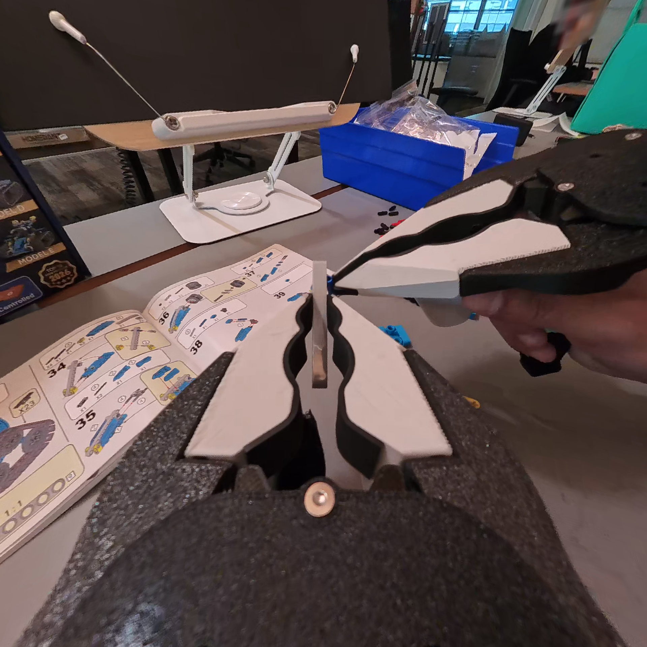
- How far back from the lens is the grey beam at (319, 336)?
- Somewhere near 144 millimeters.
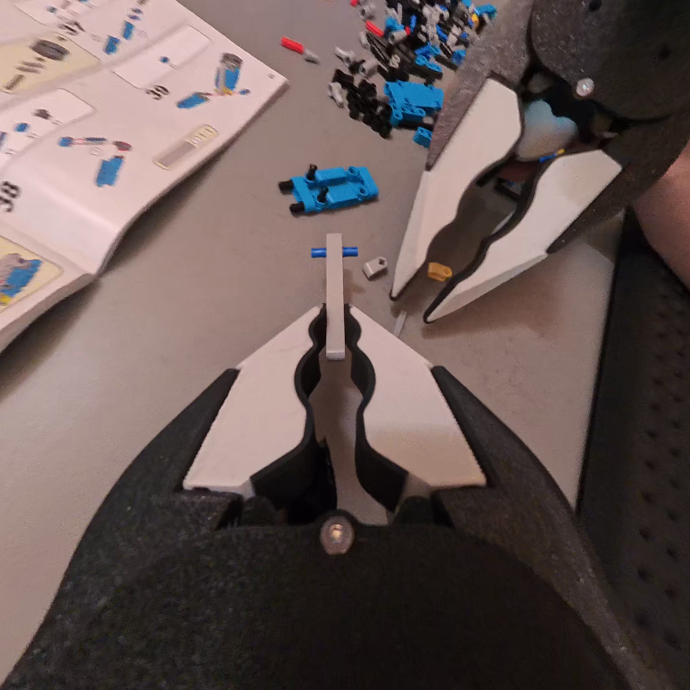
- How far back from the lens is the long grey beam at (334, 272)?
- Somewhere near 144 millimeters.
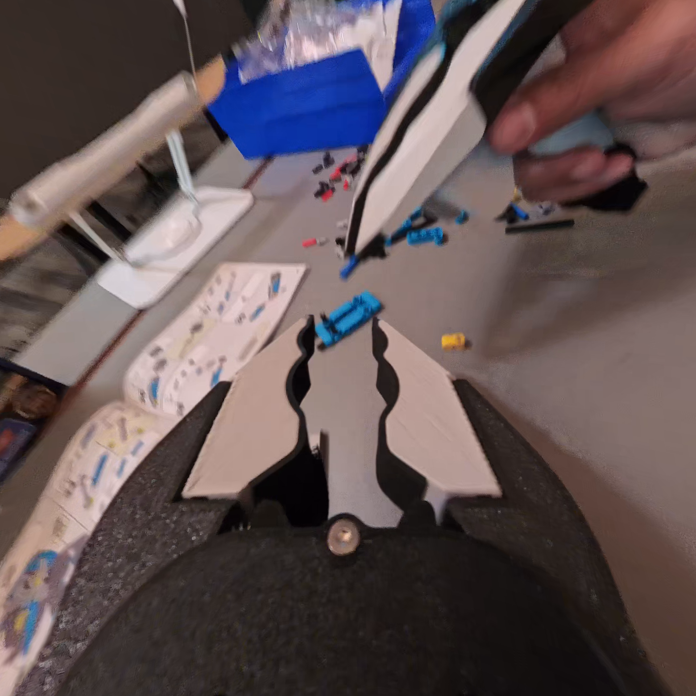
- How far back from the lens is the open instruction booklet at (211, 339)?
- Somewhere near 278 millimeters.
